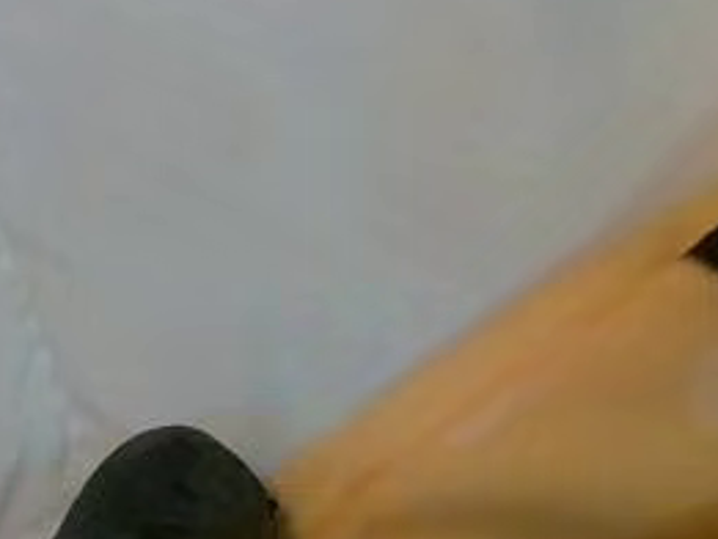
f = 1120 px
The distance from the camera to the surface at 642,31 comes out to 109 millimetres.
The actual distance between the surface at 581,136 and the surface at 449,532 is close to 39 millimetres.
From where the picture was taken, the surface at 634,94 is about 107 millimetres away.
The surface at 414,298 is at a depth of 105 millimetres.
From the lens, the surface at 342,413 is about 104 millimetres away.
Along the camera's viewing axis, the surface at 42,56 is 114 millimetres out.
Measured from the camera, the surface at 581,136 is 106 millimetres away.
